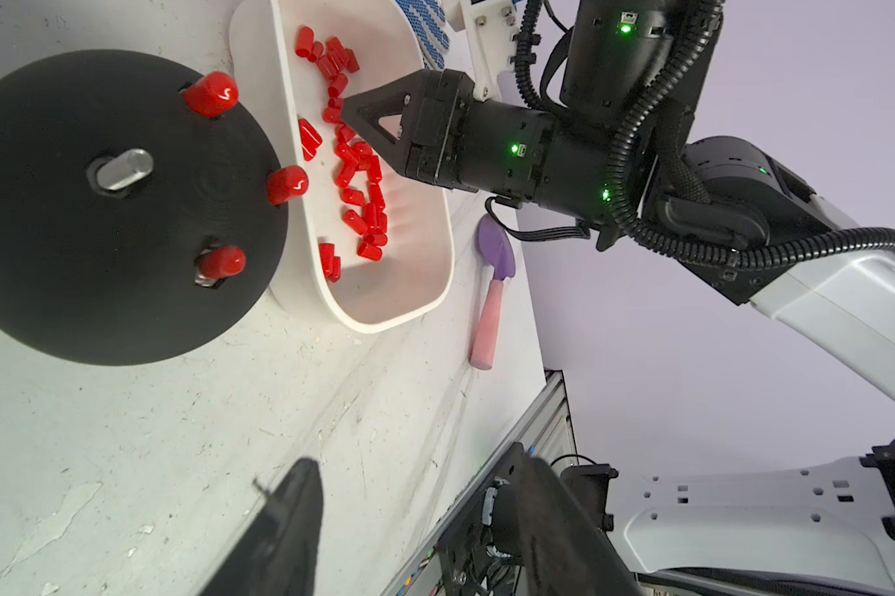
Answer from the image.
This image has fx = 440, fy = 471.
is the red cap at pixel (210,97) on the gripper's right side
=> No.
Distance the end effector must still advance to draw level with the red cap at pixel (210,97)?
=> The red cap at pixel (210,97): 0.094 meters.
